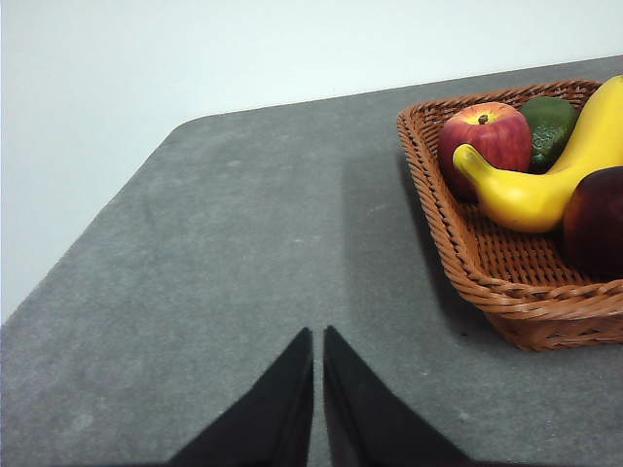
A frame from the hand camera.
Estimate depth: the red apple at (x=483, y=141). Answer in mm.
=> 319
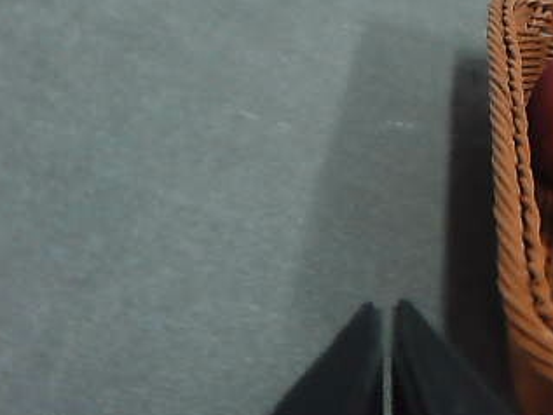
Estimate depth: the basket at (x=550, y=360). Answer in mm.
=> 213
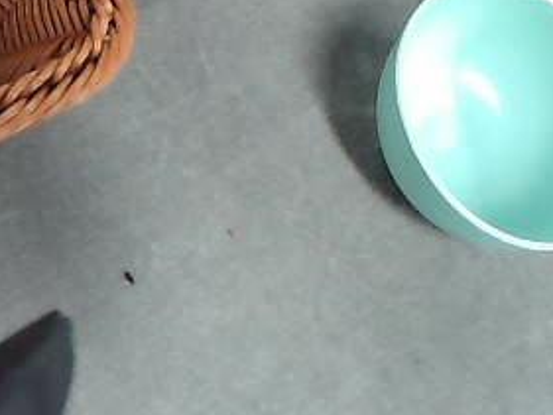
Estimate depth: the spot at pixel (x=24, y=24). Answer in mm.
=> 314
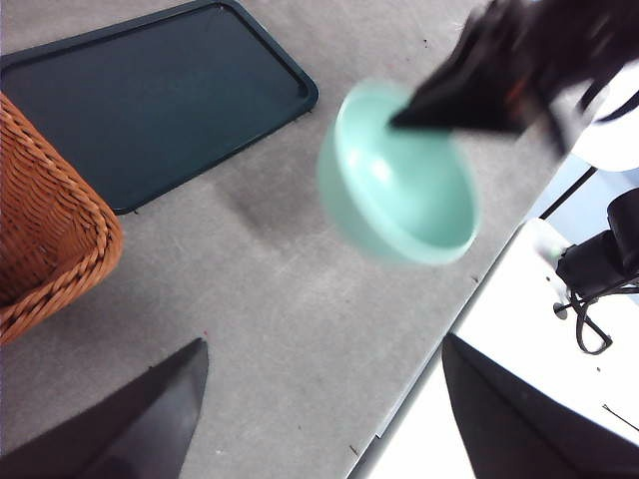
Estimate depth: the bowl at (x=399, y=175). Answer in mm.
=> 364
